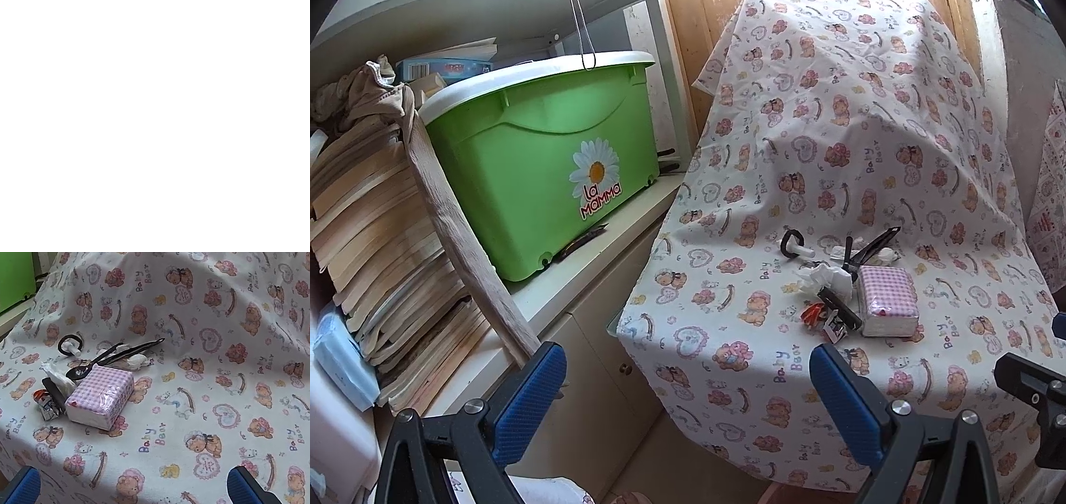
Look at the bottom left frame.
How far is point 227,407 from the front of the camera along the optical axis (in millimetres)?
254

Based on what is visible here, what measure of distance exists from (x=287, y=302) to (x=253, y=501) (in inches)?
13.34

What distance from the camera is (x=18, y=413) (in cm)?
24.3

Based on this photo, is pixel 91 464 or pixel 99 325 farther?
pixel 99 325

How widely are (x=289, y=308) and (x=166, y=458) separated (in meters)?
0.304

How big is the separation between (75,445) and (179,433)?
0.355 ft

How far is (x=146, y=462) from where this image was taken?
0.654 feet

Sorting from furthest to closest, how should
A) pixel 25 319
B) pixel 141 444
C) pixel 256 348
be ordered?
pixel 25 319 > pixel 256 348 > pixel 141 444

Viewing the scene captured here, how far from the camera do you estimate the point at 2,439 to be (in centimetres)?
23.4

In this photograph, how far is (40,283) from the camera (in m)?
0.575

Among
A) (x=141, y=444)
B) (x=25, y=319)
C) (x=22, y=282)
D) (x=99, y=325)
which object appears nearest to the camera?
(x=141, y=444)

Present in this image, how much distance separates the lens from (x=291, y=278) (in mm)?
302

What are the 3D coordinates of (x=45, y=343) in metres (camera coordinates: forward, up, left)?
(0.369, 0.066, 0.194)

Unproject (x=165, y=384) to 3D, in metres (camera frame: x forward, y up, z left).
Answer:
(0.281, -0.008, -0.014)

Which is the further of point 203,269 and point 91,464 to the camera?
point 203,269

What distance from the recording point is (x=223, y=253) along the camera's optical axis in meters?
0.281

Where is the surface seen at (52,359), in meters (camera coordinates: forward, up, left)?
(0.334, 0.033, 0.161)

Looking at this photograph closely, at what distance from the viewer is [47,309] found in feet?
1.317

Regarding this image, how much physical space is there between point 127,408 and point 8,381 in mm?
199

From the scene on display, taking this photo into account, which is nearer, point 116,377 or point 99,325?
point 116,377

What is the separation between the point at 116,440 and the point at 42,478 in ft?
0.399

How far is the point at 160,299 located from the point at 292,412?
9.19 inches

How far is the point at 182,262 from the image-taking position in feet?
0.887
